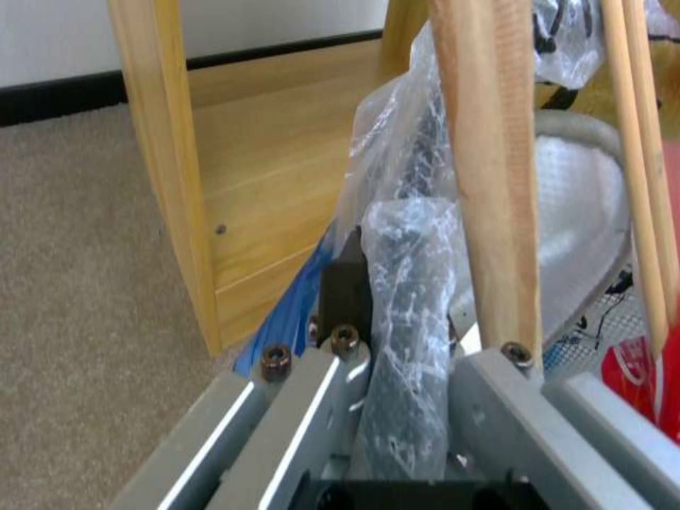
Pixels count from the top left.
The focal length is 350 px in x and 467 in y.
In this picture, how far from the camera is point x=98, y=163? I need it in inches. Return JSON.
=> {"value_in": 25}
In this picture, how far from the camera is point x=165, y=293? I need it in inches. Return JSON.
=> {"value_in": 20}
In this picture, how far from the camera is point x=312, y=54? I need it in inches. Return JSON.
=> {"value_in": 29}
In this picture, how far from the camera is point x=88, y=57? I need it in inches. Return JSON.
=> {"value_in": 24}
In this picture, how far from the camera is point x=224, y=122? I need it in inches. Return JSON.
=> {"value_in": 22}
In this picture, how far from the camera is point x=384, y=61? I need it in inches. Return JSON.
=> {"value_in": 31}
